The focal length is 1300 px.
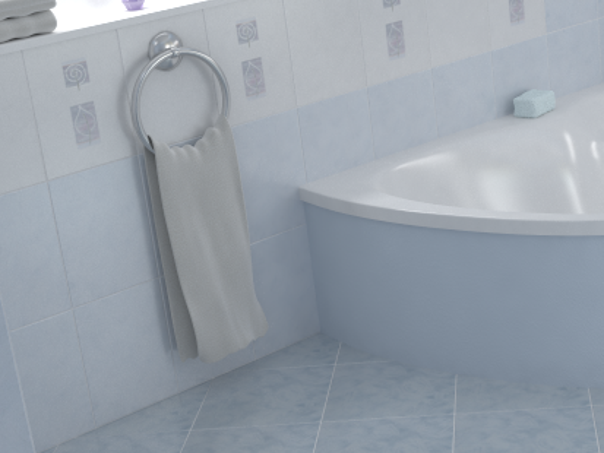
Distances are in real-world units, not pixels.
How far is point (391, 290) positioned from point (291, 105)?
578 millimetres

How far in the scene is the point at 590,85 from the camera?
429cm

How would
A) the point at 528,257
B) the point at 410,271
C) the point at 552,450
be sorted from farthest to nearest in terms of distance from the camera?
1. the point at 410,271
2. the point at 528,257
3. the point at 552,450

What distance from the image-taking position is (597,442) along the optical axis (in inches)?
116

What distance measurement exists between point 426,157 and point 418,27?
0.38 metres

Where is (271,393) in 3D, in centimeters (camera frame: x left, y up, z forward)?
(8, -44, 342)

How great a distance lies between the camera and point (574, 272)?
3118mm

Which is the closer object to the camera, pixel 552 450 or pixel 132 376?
pixel 552 450

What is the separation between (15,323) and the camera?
10.4ft

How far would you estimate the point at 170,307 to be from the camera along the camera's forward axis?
133 inches

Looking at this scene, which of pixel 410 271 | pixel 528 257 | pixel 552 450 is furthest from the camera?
pixel 410 271

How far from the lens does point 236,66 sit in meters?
3.42

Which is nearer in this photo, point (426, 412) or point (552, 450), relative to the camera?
point (552, 450)

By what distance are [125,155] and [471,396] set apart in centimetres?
106

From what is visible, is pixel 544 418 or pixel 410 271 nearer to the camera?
pixel 544 418

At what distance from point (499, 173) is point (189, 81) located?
105 cm

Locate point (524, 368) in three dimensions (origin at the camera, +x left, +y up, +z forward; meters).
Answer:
(-0.56, -0.36, 3.27)

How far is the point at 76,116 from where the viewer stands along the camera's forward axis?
3.17 m

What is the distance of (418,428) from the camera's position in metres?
3.13

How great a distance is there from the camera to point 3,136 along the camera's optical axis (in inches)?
121

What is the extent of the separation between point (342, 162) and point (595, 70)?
110cm

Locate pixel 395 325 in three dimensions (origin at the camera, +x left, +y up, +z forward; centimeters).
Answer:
(-25, -26, 347)

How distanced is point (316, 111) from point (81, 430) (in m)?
1.07
